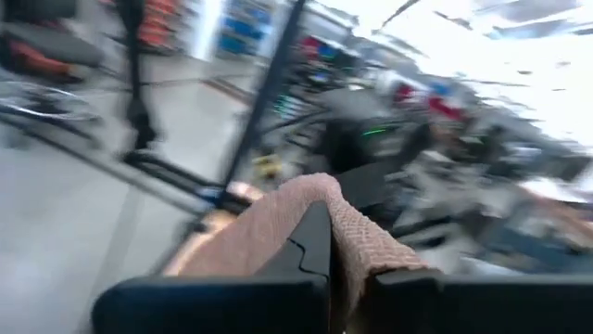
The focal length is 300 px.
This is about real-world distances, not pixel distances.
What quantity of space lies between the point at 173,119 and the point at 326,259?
308.2 cm

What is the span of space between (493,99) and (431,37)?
4.470 feet

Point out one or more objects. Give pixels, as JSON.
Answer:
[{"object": "knitted strip", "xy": [269, 221]}]

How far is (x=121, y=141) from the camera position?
2.14 metres

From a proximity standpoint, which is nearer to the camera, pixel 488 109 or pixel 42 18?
pixel 42 18

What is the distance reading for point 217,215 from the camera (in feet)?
2.36

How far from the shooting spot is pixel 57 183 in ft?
4.99

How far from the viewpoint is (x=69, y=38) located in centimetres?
181.4

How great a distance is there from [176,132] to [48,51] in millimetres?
1166

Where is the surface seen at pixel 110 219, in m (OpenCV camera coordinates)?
(-0.913, 0.269, 1.477)

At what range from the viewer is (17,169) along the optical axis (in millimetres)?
1481

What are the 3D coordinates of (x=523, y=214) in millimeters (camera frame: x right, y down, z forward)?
(1382, 301, 1805)

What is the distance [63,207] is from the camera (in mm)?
1414

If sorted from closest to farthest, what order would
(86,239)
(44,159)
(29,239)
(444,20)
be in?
(29,239) → (86,239) → (44,159) → (444,20)

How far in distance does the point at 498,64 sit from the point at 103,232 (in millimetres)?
5250

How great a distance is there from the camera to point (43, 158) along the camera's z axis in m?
1.63

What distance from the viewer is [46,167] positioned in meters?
1.58

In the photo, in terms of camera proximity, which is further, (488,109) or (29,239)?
(488,109)
